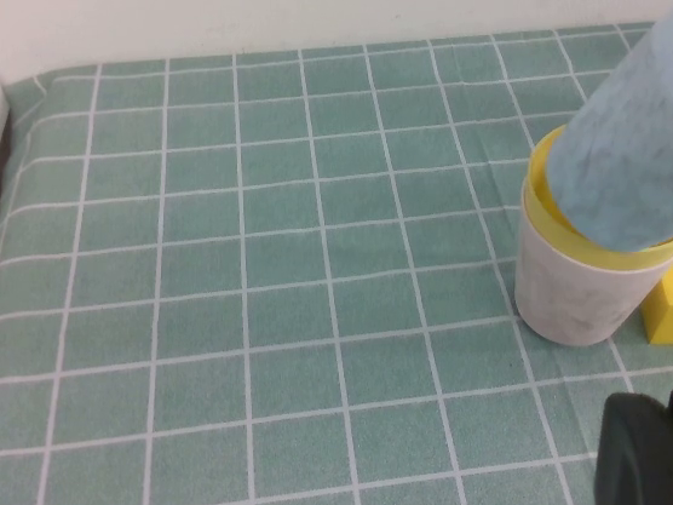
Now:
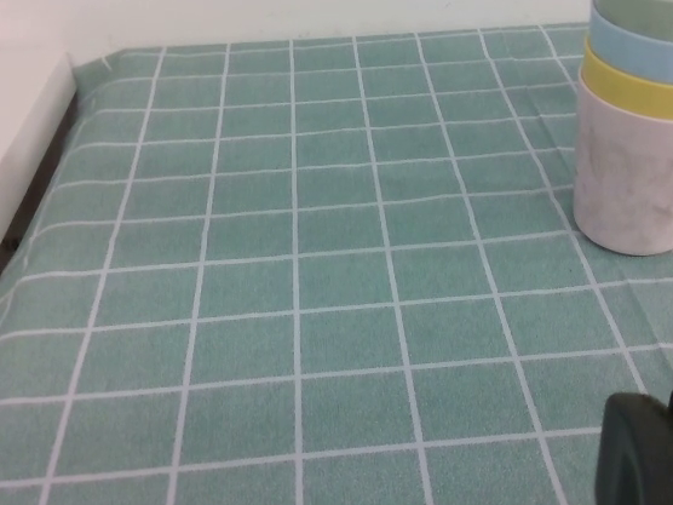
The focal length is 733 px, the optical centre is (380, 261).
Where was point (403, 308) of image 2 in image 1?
[352, 414]
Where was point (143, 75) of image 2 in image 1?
[79, 109]
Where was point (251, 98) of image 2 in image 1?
[195, 139]
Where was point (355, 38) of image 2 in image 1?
[301, 52]
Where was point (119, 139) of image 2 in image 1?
[59, 198]
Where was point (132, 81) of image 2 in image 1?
[68, 115]
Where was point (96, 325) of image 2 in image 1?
[54, 442]
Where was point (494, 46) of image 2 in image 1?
[445, 66]
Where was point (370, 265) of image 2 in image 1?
[321, 362]
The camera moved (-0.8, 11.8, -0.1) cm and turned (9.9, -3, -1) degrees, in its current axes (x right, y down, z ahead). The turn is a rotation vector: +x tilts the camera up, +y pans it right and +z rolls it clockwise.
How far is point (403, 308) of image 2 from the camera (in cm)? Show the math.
Same point in image 1: (352, 414)
Lens distortion: small
With the camera's turn undone = (352, 414) rotated by (-9.9, 3, 1) degrees = (386, 552)
Shift in y = 552 − 308 = 244 px
Pixels from centre = 552 − 261 = 291 px
Depth = (focal length × move down − pixels from centre × move ahead) ÷ shift = (733 × 11.8 − 291 × (-0.1)) ÷ 244 = (8649.4 − (-29.1)) ÷ 244 = 8678.5 ÷ 244 = 35.6 cm
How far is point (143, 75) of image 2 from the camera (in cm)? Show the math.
Same point in image 1: (79, 109)
Lens distortion: small
With the camera's turn undone = (79, 109) rotated by (-9.9, 3, 1) degrees = (130, 235)
Shift in y = 235 − 75 = 160 px
Pixels from centre = 235 − 261 = -26 px
Depth = (focal length × move down − pixels from centre × move ahead) ÷ shift = (733 × 11.8 − (-26) × (-0.1)) ÷ 160 = (8649.4 − 2.6) ÷ 160 = 8646.8 ÷ 160 = 54.0 cm
